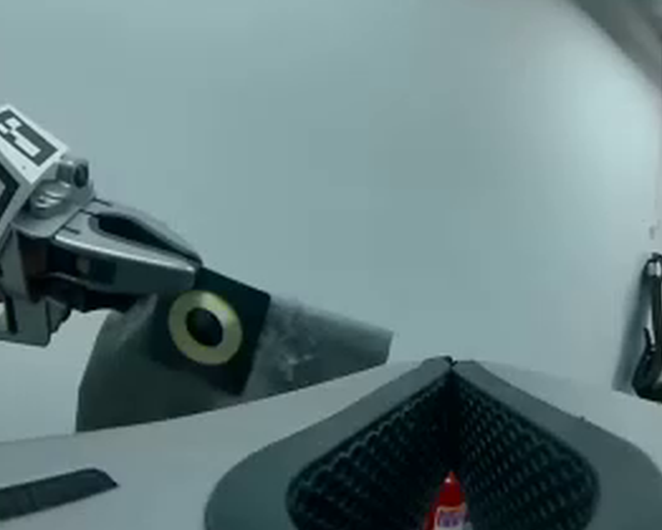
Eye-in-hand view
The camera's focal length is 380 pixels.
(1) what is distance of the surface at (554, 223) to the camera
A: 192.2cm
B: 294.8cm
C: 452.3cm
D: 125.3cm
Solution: D
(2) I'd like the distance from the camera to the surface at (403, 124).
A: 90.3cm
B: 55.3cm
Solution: A
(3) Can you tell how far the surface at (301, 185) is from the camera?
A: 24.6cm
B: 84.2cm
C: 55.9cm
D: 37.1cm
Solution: B
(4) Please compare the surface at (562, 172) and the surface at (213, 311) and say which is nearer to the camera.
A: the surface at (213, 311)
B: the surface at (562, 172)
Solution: A
